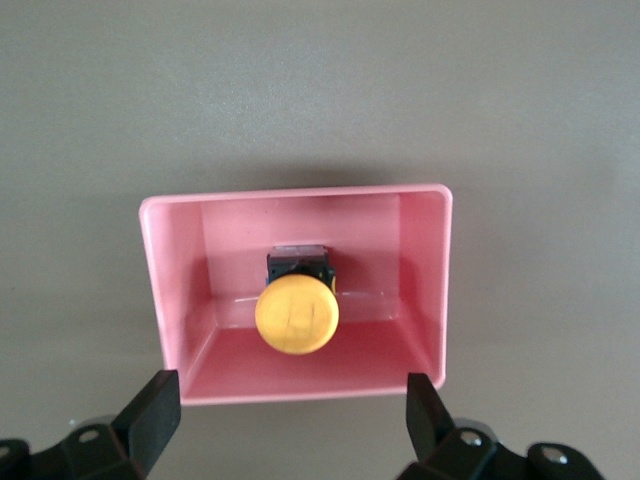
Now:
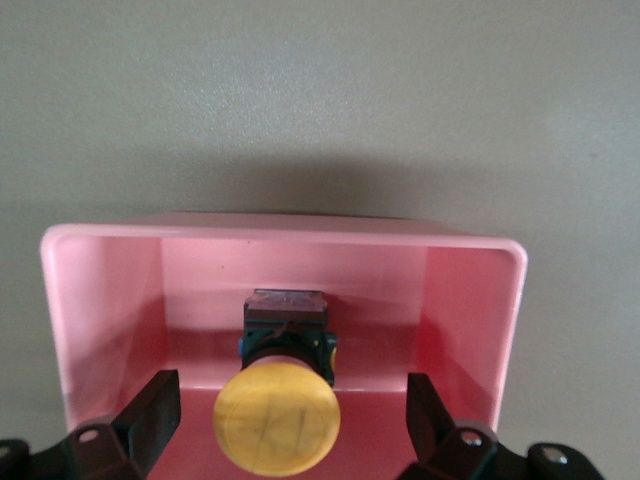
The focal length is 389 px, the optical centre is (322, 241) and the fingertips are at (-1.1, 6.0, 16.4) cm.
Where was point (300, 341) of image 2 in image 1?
[309, 271]
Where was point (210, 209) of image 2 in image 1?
[237, 189]
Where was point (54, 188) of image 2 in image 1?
[122, 184]
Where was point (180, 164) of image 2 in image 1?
[211, 158]
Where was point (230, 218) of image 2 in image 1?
[253, 191]
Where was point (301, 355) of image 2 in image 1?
[310, 275]
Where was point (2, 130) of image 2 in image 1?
[83, 144]
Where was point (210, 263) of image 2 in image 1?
[239, 229]
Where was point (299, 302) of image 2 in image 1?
[306, 251]
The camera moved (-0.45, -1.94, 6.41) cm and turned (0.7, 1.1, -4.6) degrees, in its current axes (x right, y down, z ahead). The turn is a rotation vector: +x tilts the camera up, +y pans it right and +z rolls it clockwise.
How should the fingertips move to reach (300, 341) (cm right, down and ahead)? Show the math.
Match in image 1: (309, 271)
Lens distortion: small
With the camera's turn undone = (309, 271) rotated by (-0.7, -1.1, 4.6) degrees = (299, 274)
Parallax in y = 274 - 341 = -67 px
Pixels from centre = 274 - 241 = 33 px
Depth = (focal length · move down - pixels from centre · move ahead) / parallax = (389 · (-1.94) - 33 · 6.41) / (-67) = (-754.66 - 211.53) / (-67) = -966.19 / (-67) = 14.4 cm
Right of the camera = (x - centre x) · depth / focal length = (300 - 322) · 14.4 / 389 = -0.8 cm
Down from the camera = (y - centre y) · depth / focal length = (341 - 241) · 14.4 / 389 = 3.7 cm
From the fingertips = (right, down, depth) - fingertips = (-0.8, 3.7, 14.4) - (-1.1, 6.0, 16.4) = (0.3, -2.3, -2.0) cm
Between the fingers? no
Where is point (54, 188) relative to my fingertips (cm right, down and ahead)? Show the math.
Match in image 1: (122, 184)
Lens distortion: small
With the camera's turn undone = (122, 184) rotated by (-0.7, -1.1, 4.6) degrees = (118, 172)
Parallax in x = 118 - 54 = 64 px
Pixels from centre = 118 - 322 = -204 px
Depth = (focal length · move right - pixels from centre · move ahead) / parallax = (389 · (-0.45) - (-204) · 6.41) / 64 = (-175.05 - (-1307.64)) / 64 = 1132.59 / 64 = 17.7 cm
Right of the camera ≈ -12.3 cm
Down from the camera ≈ -2.5 cm
From the fingertips = (right, down, depth) - fingertips = (-12.3, -2.5, 17.7) - (-1.1, 6.0, 16.4) = (-11.2, -8.5, 1.3) cm
Between the fingers? no
